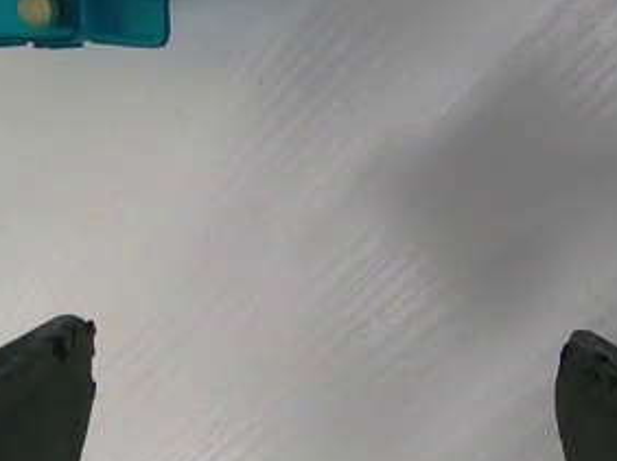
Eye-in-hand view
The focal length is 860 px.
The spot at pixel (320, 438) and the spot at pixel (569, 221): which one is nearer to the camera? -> The spot at pixel (569, 221).
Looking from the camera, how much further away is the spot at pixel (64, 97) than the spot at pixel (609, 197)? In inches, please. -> About 2.3 inches.
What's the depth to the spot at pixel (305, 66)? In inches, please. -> About 7.8 inches.
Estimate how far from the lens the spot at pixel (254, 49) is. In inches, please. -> About 8.0 inches.
